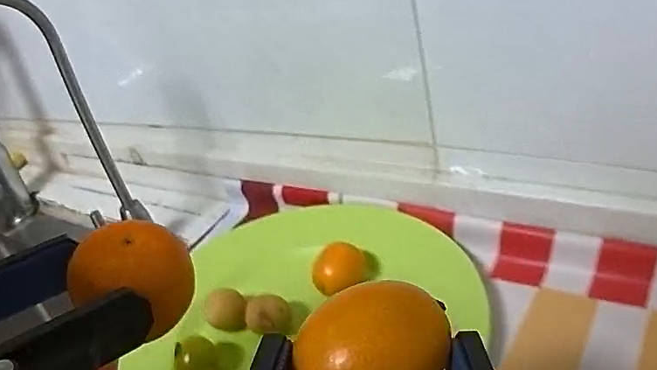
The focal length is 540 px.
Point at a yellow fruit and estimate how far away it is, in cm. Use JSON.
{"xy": [340, 265], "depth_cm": 31.5}
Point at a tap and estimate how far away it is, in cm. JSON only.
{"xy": [0, 186], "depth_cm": 50.9}
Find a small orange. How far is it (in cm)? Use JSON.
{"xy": [141, 257], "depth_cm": 15.0}
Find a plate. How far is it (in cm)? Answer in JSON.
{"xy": [266, 254], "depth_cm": 36.1}
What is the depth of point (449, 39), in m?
0.29
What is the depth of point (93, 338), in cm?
12.5
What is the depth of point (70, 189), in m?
0.54
